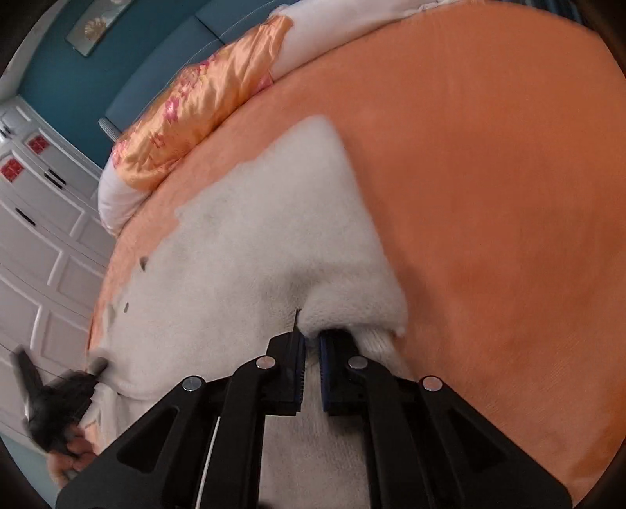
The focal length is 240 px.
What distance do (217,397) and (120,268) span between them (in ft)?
2.220

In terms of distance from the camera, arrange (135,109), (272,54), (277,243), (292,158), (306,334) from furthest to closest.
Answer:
(135,109) > (272,54) > (292,158) > (277,243) > (306,334)

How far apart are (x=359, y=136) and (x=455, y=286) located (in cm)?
15.0

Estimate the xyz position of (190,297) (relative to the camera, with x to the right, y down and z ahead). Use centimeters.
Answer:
(-10.7, 3.6, 19.0)

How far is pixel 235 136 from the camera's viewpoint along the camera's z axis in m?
0.395

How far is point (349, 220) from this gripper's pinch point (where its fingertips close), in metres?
0.059

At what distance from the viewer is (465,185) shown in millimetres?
114

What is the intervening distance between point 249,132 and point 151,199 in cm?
53.1

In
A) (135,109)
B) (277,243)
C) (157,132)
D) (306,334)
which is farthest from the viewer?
(135,109)

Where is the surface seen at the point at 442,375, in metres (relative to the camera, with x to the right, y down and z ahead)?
(0.054, 0.050, 0.081)

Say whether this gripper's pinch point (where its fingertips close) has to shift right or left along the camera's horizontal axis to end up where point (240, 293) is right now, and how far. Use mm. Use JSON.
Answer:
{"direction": "left", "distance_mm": 52}

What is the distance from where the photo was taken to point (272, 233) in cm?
16.2

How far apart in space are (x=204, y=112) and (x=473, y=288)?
710mm

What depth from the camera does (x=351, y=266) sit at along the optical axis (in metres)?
0.111

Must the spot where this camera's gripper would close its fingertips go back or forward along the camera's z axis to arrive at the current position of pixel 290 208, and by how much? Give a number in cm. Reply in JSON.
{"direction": "forward", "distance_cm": 3.1}

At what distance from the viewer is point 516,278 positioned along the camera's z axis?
80 millimetres

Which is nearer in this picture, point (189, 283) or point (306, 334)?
point (306, 334)

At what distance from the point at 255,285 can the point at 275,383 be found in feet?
0.290

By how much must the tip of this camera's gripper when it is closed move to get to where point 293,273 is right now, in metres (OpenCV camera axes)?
(-0.012, -0.027, 0.005)

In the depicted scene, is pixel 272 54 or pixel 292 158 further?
pixel 272 54

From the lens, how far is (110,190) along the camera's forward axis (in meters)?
0.639

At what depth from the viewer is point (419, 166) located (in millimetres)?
138

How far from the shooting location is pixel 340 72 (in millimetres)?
307

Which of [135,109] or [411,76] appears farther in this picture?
[135,109]

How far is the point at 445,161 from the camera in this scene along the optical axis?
128 mm

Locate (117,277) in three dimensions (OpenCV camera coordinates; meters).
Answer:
(-0.535, 0.055, 0.497)

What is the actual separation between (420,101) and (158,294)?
331 mm
